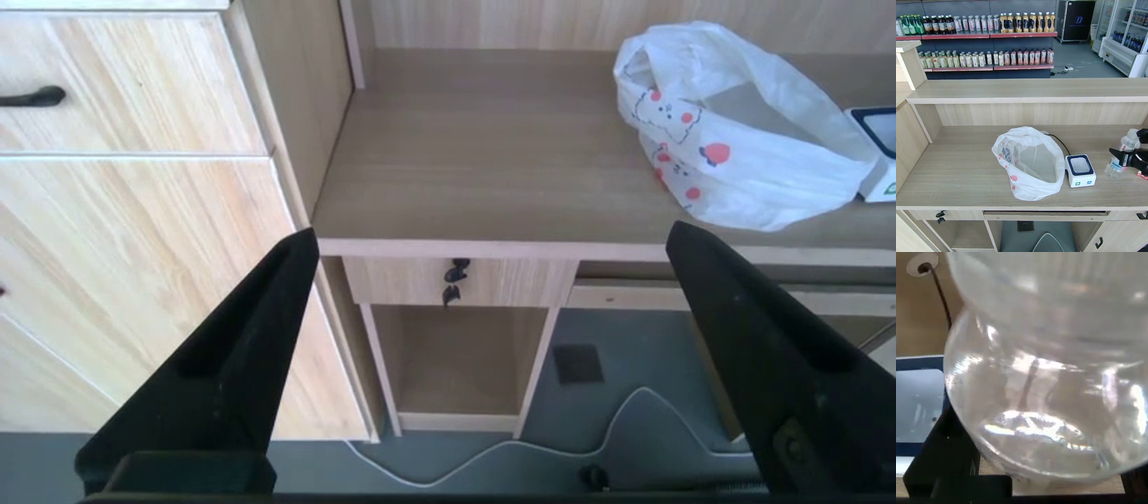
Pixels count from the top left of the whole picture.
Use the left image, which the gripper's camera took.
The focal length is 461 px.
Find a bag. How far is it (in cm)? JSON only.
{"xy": [741, 126], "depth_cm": 49.4}
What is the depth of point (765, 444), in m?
0.091
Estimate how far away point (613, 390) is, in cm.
114.7
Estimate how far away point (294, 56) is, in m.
0.471
